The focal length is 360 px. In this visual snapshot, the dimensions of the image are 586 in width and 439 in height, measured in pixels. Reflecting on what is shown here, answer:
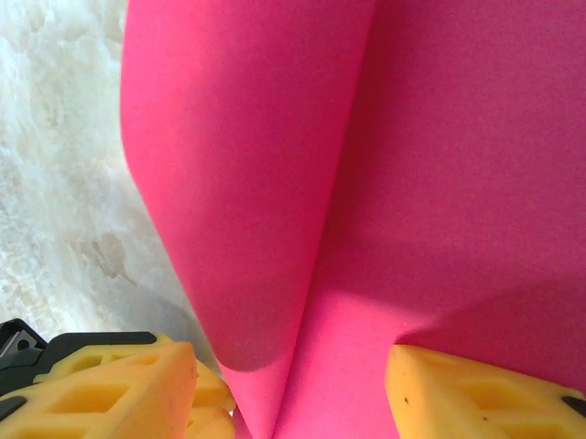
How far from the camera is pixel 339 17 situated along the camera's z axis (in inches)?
2.47

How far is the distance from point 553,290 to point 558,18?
0.148ft

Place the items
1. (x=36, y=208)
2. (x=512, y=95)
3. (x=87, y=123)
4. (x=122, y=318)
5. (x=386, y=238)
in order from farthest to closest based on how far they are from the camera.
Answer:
(x=36, y=208)
(x=122, y=318)
(x=87, y=123)
(x=386, y=238)
(x=512, y=95)

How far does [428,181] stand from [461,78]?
0.019 meters

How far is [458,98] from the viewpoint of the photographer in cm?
6.1

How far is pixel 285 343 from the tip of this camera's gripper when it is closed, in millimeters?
14

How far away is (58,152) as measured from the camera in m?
0.192

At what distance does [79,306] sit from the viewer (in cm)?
24.4

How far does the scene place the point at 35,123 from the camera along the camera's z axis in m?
0.203

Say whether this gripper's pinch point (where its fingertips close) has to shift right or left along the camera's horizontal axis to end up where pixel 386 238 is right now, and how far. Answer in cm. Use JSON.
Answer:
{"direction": "right", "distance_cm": 2.0}

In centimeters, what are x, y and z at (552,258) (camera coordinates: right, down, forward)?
(4.6, 0.6, 6.3)

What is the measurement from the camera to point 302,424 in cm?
12.2

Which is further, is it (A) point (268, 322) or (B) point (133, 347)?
(B) point (133, 347)

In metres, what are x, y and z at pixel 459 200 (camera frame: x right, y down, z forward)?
(0.031, -0.004, 0.066)

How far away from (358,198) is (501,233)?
2.9cm

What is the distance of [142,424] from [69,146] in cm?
16.6

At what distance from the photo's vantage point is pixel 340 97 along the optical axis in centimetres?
7.1

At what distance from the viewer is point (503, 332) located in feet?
0.236

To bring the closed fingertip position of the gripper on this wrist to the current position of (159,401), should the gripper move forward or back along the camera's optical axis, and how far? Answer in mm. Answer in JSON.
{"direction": "back", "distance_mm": 25}

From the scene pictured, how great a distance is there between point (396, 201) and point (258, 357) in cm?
6.3

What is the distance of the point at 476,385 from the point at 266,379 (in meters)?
0.063

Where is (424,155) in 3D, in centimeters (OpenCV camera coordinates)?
(2.5, -1.3, 6.8)

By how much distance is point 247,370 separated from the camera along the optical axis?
0.110 m

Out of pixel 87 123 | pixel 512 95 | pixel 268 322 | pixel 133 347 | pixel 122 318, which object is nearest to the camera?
pixel 512 95

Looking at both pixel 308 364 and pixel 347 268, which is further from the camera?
pixel 308 364

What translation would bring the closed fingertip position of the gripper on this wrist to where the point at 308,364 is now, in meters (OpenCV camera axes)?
(0.004, 0.008, 0.018)
